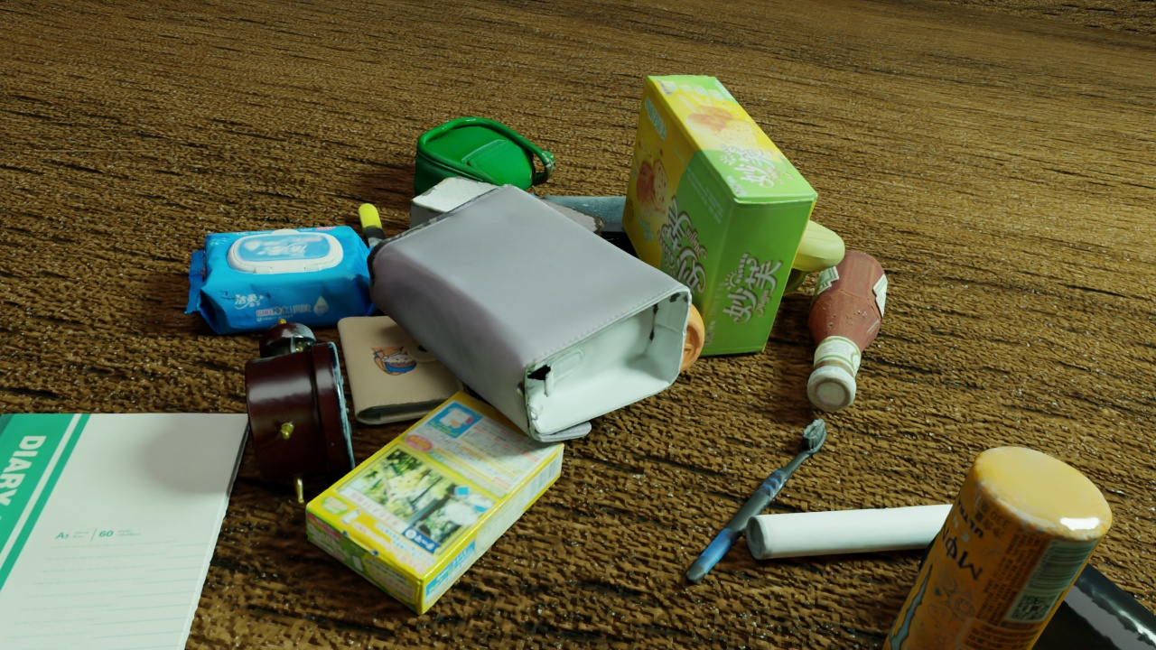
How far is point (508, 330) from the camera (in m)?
0.53
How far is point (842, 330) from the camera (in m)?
0.66
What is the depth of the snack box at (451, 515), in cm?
49.8
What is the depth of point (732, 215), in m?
0.67
